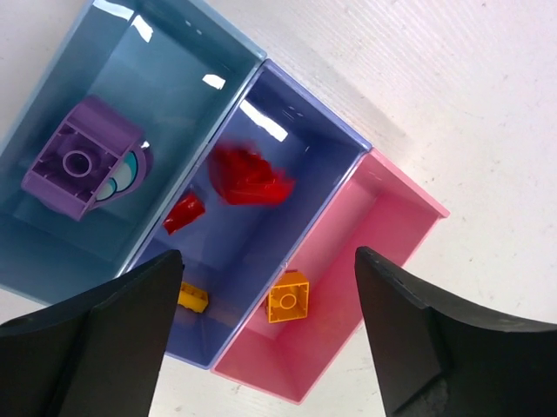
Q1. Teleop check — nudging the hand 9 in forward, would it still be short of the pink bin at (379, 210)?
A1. Nope

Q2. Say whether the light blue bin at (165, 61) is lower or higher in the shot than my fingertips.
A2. In the shot, the light blue bin at (165, 61) appears higher than the fingertips.

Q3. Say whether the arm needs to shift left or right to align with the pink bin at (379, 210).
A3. My answer: right.

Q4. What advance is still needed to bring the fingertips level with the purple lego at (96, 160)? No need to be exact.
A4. The purple lego at (96, 160) is 2 in ahead.

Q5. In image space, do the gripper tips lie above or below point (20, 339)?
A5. The gripper tips appear above point (20, 339) in the photo.

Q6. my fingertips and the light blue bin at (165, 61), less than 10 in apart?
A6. Yep

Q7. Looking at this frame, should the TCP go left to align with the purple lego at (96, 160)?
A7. Yep

